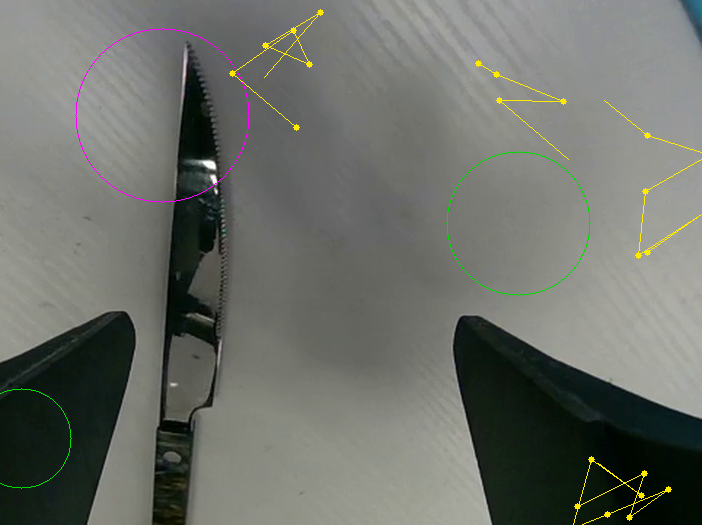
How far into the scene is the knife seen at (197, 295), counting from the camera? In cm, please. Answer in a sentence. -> I'd say 16.8 centimeters.
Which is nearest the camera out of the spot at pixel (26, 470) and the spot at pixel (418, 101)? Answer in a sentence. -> Pretty sure it's the spot at pixel (26, 470).
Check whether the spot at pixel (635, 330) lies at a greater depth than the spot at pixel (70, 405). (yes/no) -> yes
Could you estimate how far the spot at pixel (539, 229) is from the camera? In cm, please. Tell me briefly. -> Approximately 17.0 centimeters.
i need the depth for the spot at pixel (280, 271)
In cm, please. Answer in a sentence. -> I'd say 17.1 centimeters.
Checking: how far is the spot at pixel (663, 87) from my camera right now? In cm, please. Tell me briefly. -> Roughly 15.5 centimeters from the viewpoint.
